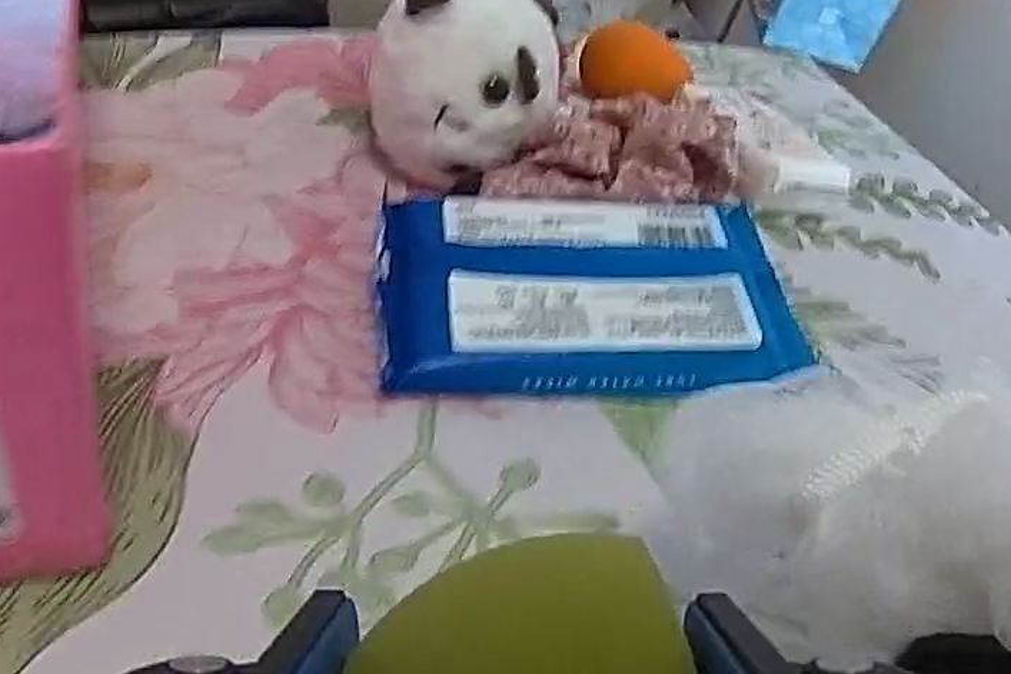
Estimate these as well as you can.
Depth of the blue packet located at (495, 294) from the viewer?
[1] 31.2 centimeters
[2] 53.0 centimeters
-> [1]
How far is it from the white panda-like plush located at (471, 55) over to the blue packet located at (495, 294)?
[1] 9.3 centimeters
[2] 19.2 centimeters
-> [1]
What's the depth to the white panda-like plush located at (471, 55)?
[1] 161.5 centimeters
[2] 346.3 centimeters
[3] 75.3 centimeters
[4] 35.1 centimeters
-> [4]
